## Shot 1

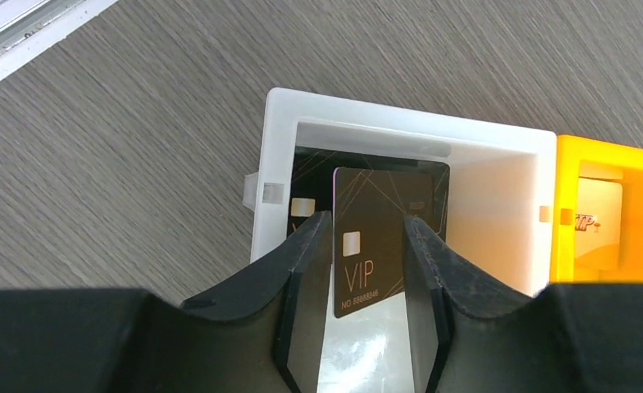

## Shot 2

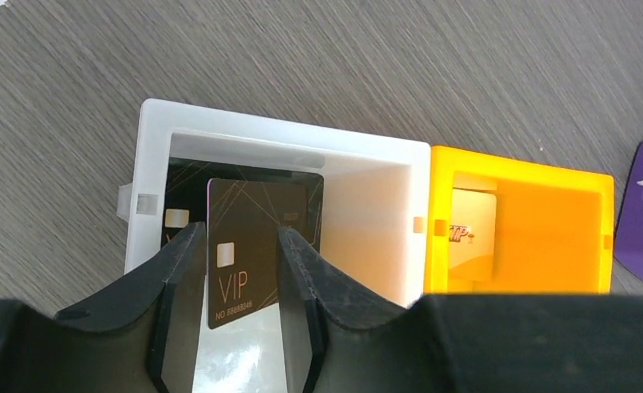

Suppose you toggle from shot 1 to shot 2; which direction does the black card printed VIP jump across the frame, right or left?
left
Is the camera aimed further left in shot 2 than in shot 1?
no
